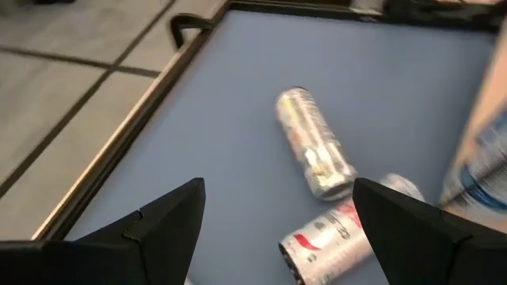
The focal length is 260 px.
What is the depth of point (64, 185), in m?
1.44
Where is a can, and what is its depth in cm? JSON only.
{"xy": [329, 172], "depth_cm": 29.4}
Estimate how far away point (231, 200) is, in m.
0.34
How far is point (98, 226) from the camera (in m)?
0.34
